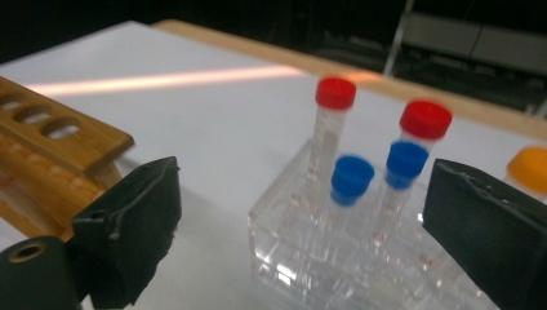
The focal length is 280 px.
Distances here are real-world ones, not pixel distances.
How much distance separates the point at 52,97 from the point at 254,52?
0.32 meters

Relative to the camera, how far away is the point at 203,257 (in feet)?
0.68

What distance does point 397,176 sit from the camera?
0.13 meters

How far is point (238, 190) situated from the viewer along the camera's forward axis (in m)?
0.26

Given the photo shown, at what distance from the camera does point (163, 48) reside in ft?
1.56

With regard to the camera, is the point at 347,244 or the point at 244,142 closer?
the point at 347,244

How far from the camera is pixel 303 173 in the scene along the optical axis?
0.583 ft

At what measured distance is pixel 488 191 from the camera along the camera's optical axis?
67mm

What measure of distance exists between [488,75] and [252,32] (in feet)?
4.99

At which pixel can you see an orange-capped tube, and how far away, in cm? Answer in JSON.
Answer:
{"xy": [532, 169], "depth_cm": 11.7}

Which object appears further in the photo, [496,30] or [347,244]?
[496,30]

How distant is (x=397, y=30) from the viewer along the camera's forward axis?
147.9cm

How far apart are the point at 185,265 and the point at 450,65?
2186 millimetres

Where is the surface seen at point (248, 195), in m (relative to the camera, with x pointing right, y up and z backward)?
(-0.022, -0.037, -0.252)

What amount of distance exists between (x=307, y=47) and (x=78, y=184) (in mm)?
1591

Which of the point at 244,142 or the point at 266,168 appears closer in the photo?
the point at 266,168

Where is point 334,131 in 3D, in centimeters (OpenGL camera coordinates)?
(3.5, 1.3, -16.1)

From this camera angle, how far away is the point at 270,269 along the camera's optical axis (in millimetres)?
201
